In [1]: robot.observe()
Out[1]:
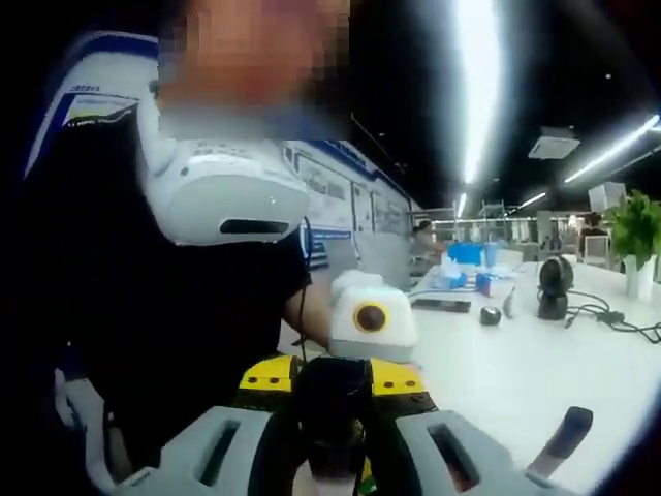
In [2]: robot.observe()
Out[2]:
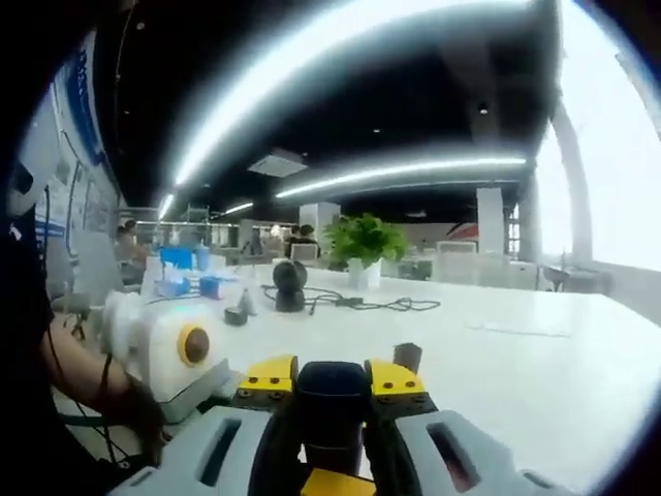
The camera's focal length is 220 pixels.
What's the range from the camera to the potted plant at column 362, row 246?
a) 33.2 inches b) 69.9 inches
a)
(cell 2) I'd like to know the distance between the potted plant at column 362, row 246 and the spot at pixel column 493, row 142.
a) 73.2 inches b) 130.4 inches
b)
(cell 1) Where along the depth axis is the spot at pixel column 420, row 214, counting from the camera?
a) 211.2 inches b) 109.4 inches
a)
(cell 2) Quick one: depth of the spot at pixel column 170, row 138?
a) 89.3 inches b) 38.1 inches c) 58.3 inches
a)
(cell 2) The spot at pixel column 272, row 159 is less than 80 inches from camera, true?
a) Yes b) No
b)
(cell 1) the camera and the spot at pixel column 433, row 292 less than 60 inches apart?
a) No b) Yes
b)
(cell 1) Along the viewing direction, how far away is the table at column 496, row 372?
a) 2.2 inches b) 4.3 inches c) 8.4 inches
c)
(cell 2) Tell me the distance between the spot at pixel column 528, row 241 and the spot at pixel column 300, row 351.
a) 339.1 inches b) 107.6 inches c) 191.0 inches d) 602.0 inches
c)
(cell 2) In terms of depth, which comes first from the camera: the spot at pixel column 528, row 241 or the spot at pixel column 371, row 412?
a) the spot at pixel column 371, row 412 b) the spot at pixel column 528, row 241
a)
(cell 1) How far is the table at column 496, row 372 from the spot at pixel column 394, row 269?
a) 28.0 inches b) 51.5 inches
b)
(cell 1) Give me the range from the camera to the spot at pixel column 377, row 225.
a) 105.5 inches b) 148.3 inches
b)
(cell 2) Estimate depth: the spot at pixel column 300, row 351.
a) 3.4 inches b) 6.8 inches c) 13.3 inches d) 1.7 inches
c)
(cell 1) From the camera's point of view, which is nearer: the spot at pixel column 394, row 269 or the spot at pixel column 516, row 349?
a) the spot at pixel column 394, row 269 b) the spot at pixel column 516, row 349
b)
